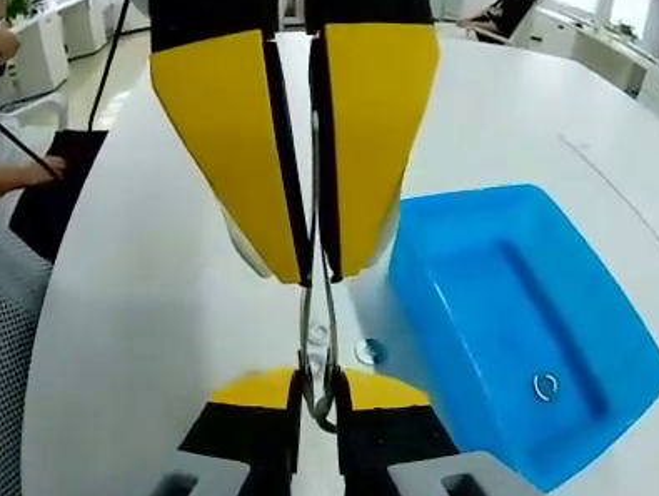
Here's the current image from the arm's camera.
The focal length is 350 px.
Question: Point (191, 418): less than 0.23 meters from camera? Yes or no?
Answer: Yes

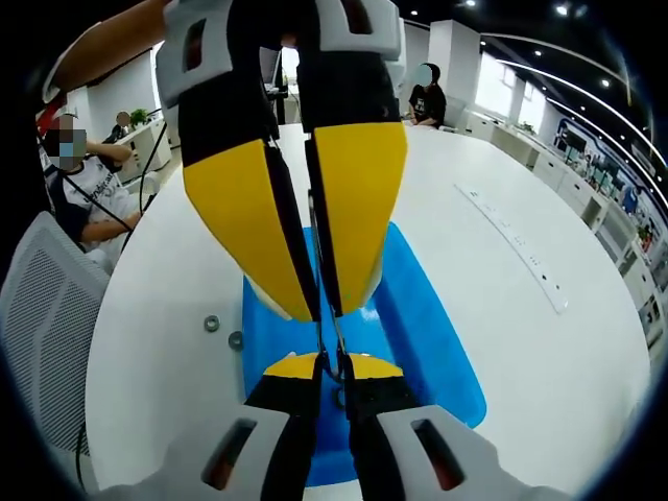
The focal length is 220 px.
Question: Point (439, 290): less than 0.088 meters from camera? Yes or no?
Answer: No

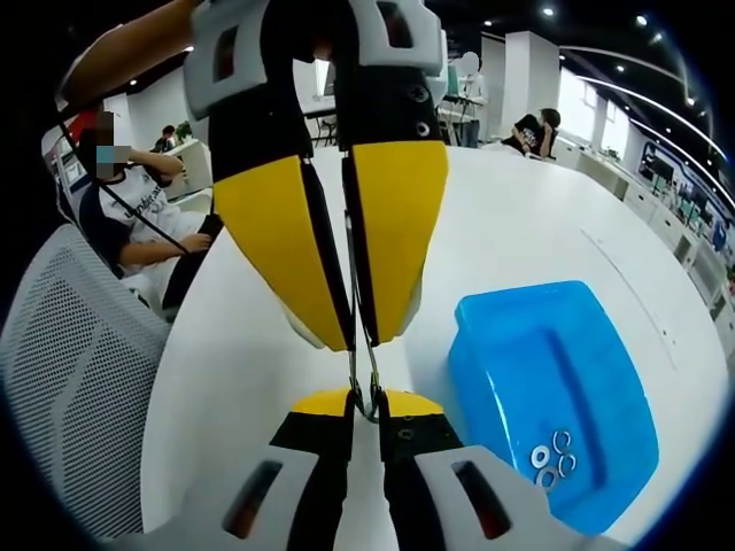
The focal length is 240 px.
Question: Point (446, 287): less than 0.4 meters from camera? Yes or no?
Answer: Yes

